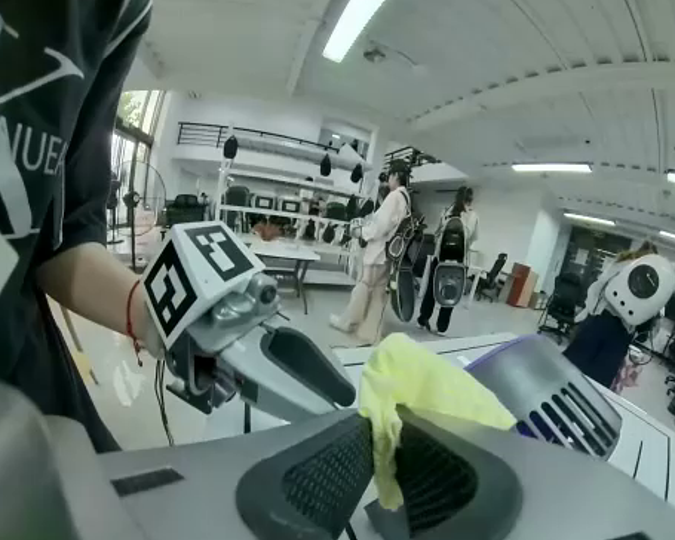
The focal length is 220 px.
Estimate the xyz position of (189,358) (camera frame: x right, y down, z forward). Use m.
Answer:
(-0.113, 0.061, 0.150)

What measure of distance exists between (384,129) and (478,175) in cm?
249.0

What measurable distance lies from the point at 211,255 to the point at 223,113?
29.845 ft

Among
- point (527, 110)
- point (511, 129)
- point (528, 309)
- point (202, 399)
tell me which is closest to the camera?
point (202, 399)

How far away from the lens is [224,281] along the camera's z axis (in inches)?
6.54

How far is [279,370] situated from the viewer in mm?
156

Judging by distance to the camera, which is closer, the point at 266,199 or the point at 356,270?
the point at 266,199

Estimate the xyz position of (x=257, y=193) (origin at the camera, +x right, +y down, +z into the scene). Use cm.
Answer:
(-110.0, -103.9, 302.7)

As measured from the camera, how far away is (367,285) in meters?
2.020

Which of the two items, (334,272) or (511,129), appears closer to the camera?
(511,129)

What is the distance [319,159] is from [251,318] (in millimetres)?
3373

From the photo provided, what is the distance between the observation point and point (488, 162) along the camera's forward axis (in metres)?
3.748

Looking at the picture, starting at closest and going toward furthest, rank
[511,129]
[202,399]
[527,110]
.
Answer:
[202,399] → [527,110] → [511,129]

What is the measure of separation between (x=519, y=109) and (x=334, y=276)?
3591 millimetres

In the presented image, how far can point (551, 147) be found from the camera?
2245 mm

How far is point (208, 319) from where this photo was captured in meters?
0.162

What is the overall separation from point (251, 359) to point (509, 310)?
5127mm

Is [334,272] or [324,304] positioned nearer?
[324,304]

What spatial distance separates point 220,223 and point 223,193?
3.044 m

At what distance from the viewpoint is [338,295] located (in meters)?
3.347

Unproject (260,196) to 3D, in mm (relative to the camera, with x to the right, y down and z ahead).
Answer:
(-1041, -982, 2986)

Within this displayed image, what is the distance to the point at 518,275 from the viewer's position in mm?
4031

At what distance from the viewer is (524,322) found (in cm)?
312.7
